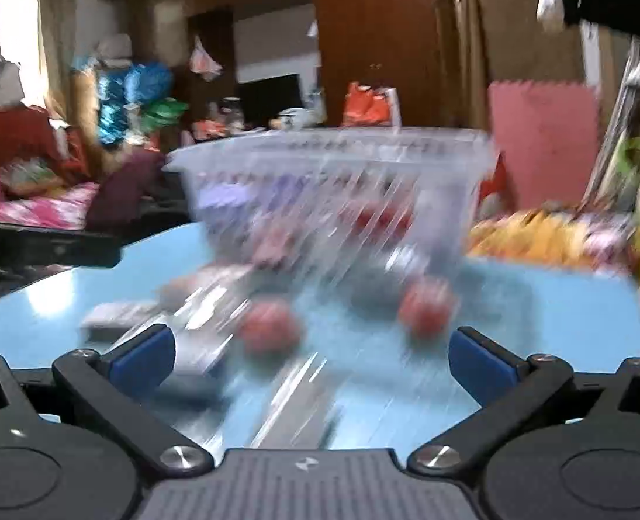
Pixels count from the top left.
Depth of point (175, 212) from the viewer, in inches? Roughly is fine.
Around 45 in.
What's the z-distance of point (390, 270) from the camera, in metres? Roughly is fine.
Roughly 0.33 m from the viewpoint.
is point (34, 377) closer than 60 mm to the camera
Nope.
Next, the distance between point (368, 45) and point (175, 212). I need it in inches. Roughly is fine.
Roughly 71 in.
